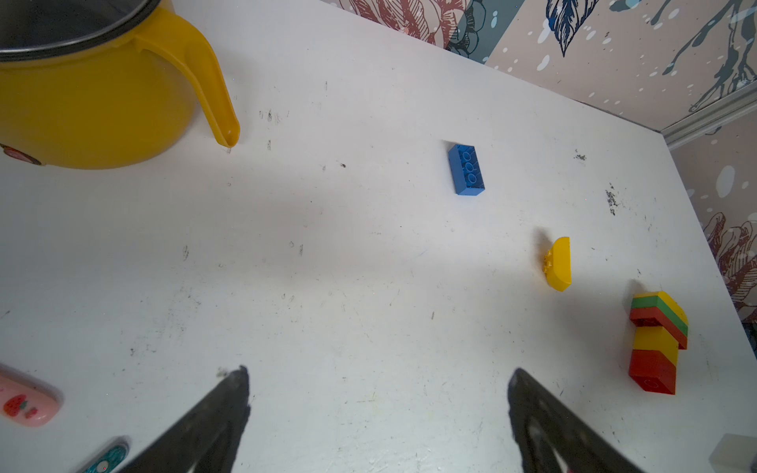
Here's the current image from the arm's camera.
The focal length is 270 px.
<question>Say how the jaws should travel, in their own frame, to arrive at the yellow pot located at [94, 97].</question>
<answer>Left: 18.1 centimetres, up: 8.3 centimetres, forward: 12.5 centimetres.</answer>
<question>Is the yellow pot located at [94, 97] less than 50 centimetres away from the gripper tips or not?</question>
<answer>Yes.</answer>
